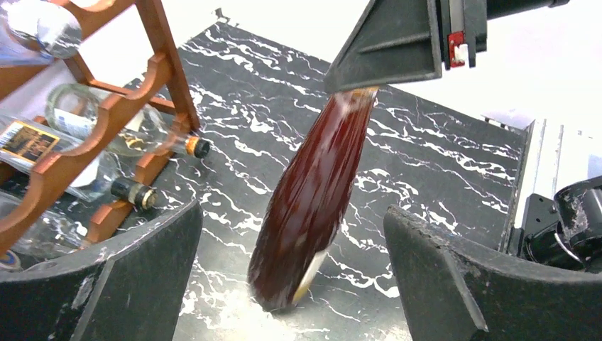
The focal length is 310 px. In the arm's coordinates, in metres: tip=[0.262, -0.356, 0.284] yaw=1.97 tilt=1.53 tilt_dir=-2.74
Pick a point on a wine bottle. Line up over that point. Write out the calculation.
Wine bottle: at (28, 138)
Going straight down, the gripper lands at: (284, 324)
Gap right in the image ≈ -0.350 m
Gap up in the image ≈ 0.206 m
Image right, in the arm's axes = (cos(yaw), sin(yaw)) = (cos(1.97), sin(1.97)) = (-0.389, 0.921)
Image up, in the arm's axes = (-sin(yaw), cos(yaw)) = (-0.921, -0.389)
Move = gap right × image right + gap up × image up = -0.350 × (-0.389, 0.921) + 0.206 × (-0.921, -0.389) = (-0.054, -0.402) m
Goal = tip + move = (0.262, -0.356) + (-0.054, -0.402) = (0.208, -0.758) m
Distance to move = √((-0.054)² + (-0.402)²) = 0.406 m
Lined up already (within 0.02 m)? 0.406 ≥ 0.02, so no
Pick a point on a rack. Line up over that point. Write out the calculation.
Rack: at (57, 170)
Going straight down, the gripper lands at: (284, 324)
Gap right in the image ≈ -0.235 m
Gap up in the image ≈ 0.112 m
Image right, in the arm's axes = (cos(yaw), sin(yaw)) = (cos(1.97), sin(1.97)) = (-0.389, 0.921)
Image up, in the arm's axes = (-sin(yaw), cos(yaw)) = (-0.921, -0.389)
Move = gap right × image right + gap up × image up = -0.235 × (-0.389, 0.921) + 0.112 × (-0.921, -0.389) = (-0.012, -0.260) m
Goal = tip + move = (0.262, -0.356) + (-0.012, -0.260) = (0.250, -0.616) m
Distance to move = √((-0.012)² + (-0.260)²) = 0.260 m
Lined up already (within 0.02 m)? 0.260 ≥ 0.02, so no
